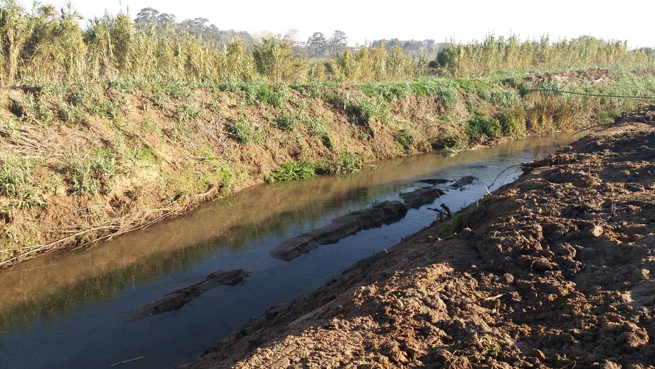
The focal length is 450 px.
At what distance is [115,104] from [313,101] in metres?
6.44

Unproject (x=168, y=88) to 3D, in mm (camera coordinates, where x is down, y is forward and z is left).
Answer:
(-2633, 12414, 4372)

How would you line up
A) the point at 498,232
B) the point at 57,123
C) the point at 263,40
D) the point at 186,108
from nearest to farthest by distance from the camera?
the point at 498,232 < the point at 57,123 < the point at 186,108 < the point at 263,40

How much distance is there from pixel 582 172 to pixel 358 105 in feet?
32.6

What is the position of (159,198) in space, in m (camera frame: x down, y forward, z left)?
(0.31, 9.73, 3.64)

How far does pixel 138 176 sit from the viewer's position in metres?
9.56

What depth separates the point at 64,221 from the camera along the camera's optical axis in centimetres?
811

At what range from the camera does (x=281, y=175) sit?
12.8 meters

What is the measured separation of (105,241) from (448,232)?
6245mm

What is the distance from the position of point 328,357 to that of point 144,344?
9.71 feet

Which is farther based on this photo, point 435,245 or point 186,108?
point 186,108

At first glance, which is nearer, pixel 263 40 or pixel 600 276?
pixel 600 276

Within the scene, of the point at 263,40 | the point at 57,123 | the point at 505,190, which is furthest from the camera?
the point at 263,40

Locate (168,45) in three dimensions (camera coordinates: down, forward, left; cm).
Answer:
(-488, 1584, 560)

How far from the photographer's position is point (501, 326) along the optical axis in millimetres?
3594

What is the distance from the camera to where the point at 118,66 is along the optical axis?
14539mm

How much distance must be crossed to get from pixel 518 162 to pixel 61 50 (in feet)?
45.3

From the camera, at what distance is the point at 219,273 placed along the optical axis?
22.6ft

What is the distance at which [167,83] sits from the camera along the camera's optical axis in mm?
12641

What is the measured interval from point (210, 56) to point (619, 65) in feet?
96.9

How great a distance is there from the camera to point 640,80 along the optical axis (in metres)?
26.4

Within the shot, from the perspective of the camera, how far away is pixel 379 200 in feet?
35.0

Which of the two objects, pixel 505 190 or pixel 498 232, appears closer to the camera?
pixel 498 232
